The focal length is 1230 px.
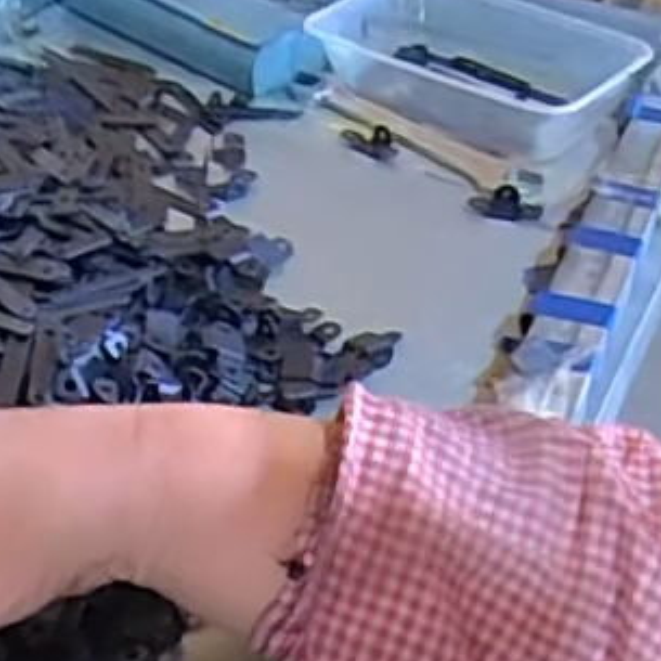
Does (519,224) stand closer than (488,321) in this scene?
No

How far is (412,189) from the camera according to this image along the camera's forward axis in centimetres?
59.8

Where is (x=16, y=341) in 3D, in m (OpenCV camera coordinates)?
(-0.112, 0.004, 0.450)

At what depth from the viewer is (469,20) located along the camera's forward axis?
714mm

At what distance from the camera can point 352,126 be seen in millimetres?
640

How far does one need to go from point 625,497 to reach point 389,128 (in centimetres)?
34.5

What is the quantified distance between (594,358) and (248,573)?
20.0 cm

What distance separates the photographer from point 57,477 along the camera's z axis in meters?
0.297

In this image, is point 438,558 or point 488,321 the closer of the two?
point 438,558

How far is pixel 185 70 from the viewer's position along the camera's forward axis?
0.688 metres

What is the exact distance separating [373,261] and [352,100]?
0.488 feet

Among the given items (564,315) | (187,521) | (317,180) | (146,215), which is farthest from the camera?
(317,180)

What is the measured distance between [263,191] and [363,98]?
0.108m

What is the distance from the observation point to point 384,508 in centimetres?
31.1

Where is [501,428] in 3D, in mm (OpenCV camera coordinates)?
(49, 28, 350)

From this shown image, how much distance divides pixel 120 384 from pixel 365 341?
0.329 feet

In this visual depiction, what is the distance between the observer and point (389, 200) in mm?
591

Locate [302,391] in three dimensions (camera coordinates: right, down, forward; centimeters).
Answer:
(-1.0, 2.3, 46.1)

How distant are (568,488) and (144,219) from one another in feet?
0.887

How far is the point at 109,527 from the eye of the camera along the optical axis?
30.3 centimetres

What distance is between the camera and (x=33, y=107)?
0.623m

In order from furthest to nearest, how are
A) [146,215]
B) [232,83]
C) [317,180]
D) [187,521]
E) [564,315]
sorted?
1. [232,83]
2. [317,180]
3. [146,215]
4. [564,315]
5. [187,521]

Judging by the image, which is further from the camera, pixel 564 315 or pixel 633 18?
pixel 633 18
